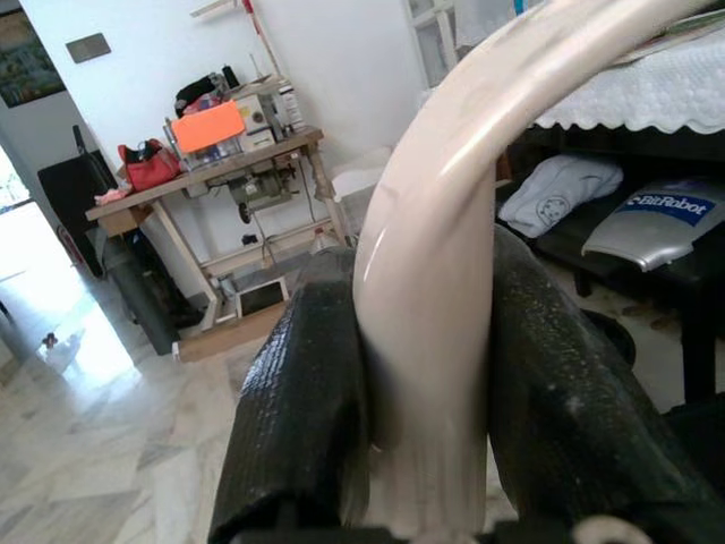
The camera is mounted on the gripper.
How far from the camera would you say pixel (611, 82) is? Approx. 82.6 cm.
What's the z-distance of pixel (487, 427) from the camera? Approx. 7.6 cm.
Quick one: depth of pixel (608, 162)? Approx. 99.7 cm.
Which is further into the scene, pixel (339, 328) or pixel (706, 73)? Pixel (706, 73).
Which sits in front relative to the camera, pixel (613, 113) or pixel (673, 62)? Pixel (673, 62).
